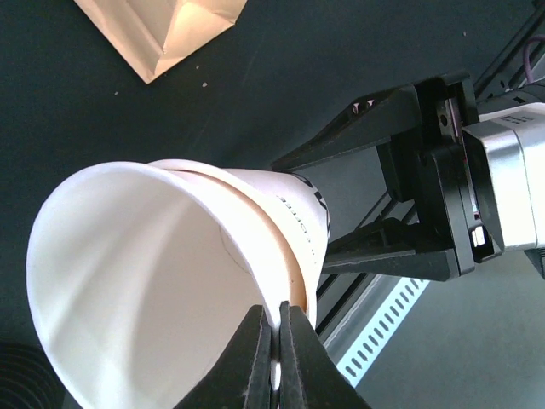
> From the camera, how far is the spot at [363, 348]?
Approximately 38.6 cm
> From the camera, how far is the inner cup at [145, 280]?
Approximately 13.7 cm
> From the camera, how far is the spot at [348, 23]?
Approximately 38.5 cm
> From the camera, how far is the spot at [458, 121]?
Approximately 16.2 cm
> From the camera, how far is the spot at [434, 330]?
Approximately 42.9 cm
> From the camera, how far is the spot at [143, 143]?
Approximately 30.0 cm
